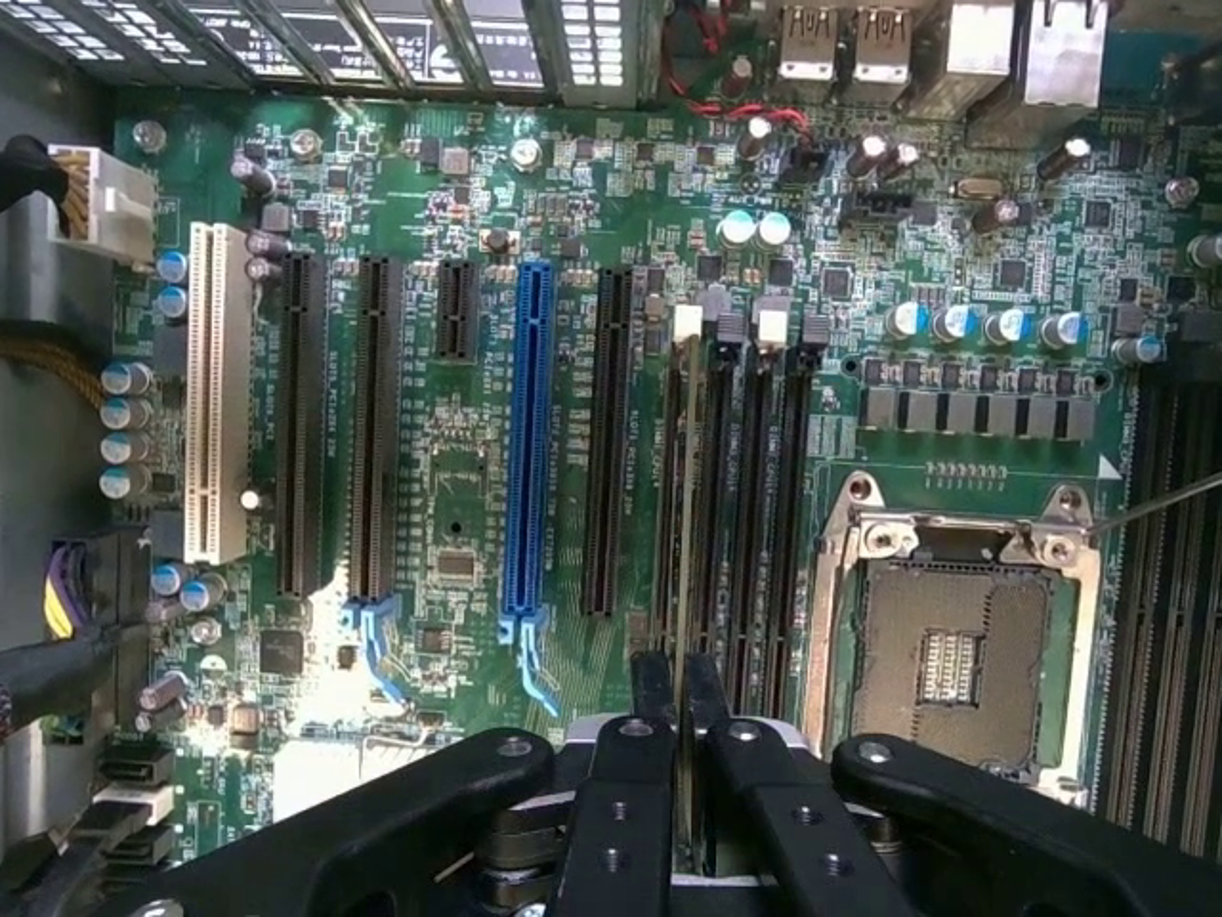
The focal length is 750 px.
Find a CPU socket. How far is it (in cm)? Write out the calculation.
Location: (949, 660)
Edge pixels: (804, 626), (1093, 645)
Apparent size = √((1093 − 804)² + (645 − 626)²) = 290 px
Physical size ≈ 7.9 cm
Depth = focal length × physical size / apparent size = 750 × 7.9 / 290 = 20.4 cm
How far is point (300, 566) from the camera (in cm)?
19.1
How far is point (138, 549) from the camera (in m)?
0.195
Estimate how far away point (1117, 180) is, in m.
0.192
